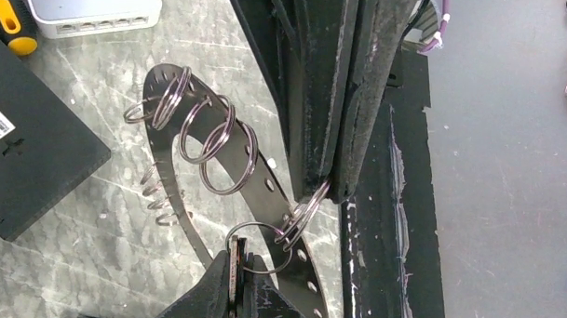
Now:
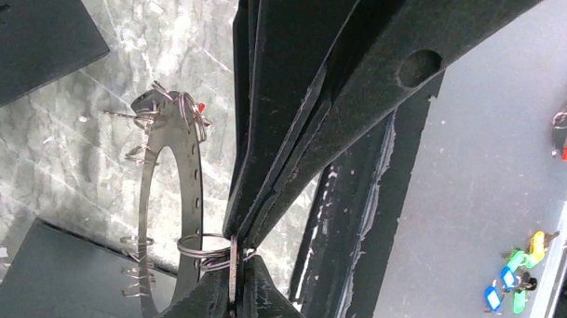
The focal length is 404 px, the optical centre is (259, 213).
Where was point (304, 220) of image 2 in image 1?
[337, 257]
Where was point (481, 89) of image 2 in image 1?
[474, 87]
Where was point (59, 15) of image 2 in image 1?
[63, 134]
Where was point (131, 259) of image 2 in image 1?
out of view
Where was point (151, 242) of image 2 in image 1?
hidden
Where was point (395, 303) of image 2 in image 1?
out of view
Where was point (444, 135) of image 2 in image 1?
[453, 138]
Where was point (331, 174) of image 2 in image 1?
[350, 205]
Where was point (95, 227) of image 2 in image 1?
[134, 311]
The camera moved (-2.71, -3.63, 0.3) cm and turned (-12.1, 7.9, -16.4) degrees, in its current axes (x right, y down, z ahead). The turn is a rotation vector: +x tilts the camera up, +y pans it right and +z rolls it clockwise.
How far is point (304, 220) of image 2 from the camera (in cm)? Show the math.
Match in image 1: (337, 257)
Lens distortion: small
With the camera's turn undone = (337, 257) rotated by (12.1, -7.9, 16.4) degrees = (278, 184)
Shift in y = 184 - 220 = -36 px
Pixels from centre = 184 - 213 = -29 px
Depth = (focal length × move down - pixels from centre × move ahead) / shift = (404 × (-3.63) - (-29) × 0.3) / (-36) = (-1466.52 - (-8.7)) / (-36) = -1457.82 / (-36) = 40.5 cm
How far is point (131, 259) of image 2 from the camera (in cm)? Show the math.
Match in image 1: out of view, so can't triangulate
Depth by eye ≈ 31.3 cm
